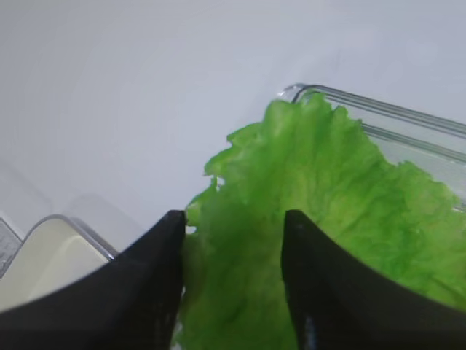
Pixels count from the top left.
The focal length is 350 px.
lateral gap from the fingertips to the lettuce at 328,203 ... Right: 4.0 cm
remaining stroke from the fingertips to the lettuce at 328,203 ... 3.0 cm
